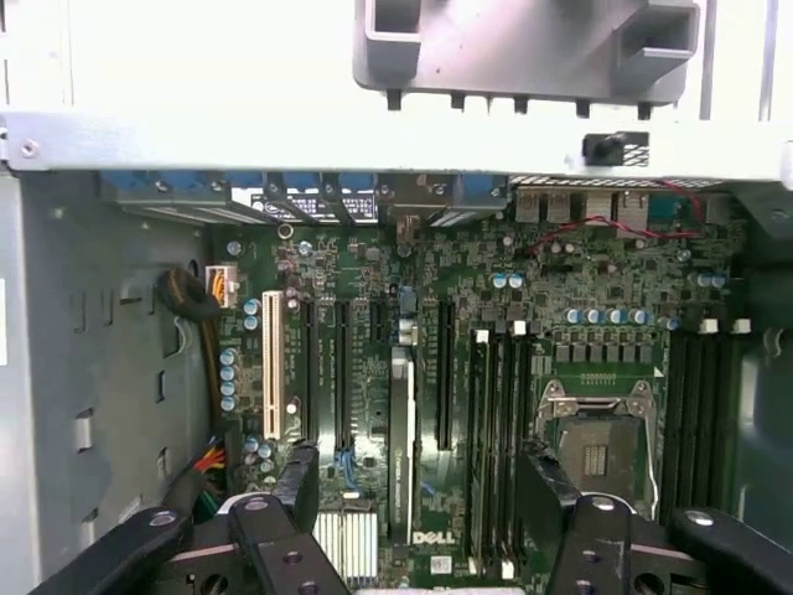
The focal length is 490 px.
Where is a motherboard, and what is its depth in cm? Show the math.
Position in the image: (428, 356)
Edges: (224, 396), (720, 389)
Apparent size = √((720 - 224)² + (396 - 389)²) = 496 px
True size ≈ 30.6 cm
Depth = focal length · true size / apparent size = 490 · 30.6 / 496 = 30.2 cm
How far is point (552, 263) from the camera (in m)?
0.29
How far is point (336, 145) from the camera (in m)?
0.14
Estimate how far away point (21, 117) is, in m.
0.13
